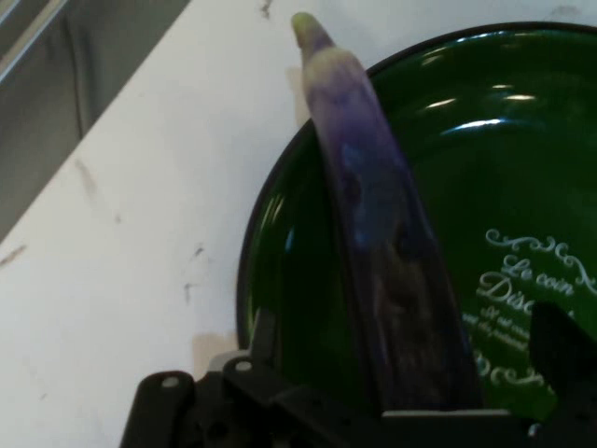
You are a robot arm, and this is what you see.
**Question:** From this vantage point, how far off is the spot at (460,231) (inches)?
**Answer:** roughly 9.9in

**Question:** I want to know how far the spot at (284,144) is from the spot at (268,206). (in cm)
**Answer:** roughly 5.0cm

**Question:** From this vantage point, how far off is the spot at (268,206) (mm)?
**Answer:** roughly 243mm

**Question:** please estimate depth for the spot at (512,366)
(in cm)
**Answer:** roughly 23.3cm

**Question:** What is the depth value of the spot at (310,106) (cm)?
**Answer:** roughly 23.4cm

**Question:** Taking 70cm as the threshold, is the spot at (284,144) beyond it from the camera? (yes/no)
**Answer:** no

